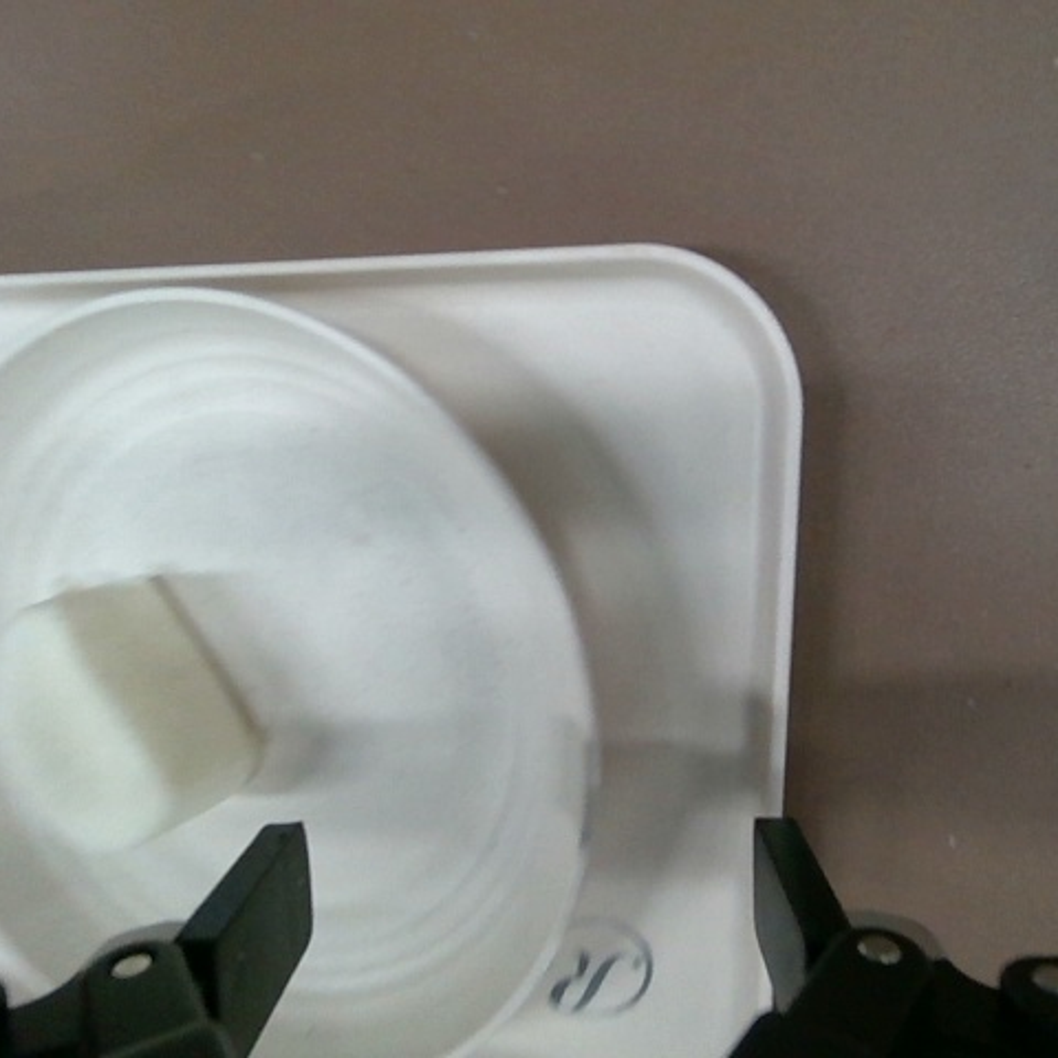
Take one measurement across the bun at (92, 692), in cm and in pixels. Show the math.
Real size ≈ 6.0 cm
Endpoints: (39, 605), (174, 825)
Size in pixels = sqrt((174 - 39)^2 + (825 - 605)^2) = 258 px
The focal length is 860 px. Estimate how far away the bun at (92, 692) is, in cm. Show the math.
Depth = focal length * real size / size in pixels = 860 * 6.0 / 258 = 20.0 cm
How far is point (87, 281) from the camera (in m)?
0.222
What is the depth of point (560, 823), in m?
0.198
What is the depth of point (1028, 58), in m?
0.157
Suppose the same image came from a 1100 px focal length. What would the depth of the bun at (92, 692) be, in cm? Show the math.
Depth = focal length * real size / size in pixels = 1100 * 6.0 / 258 = 25.6 cm
